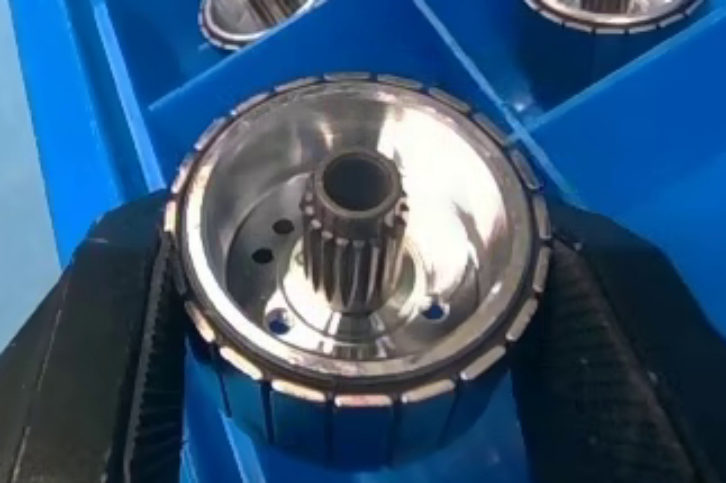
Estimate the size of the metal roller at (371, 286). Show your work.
Physical size ≈ 4.0 cm
Endpoints: (325, 77), (409, 457)
Size in pixels = √((409 − 325)² + (457 − 77)²) = 389 px
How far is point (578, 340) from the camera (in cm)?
7.6
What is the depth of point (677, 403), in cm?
6.4
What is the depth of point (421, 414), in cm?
7.8
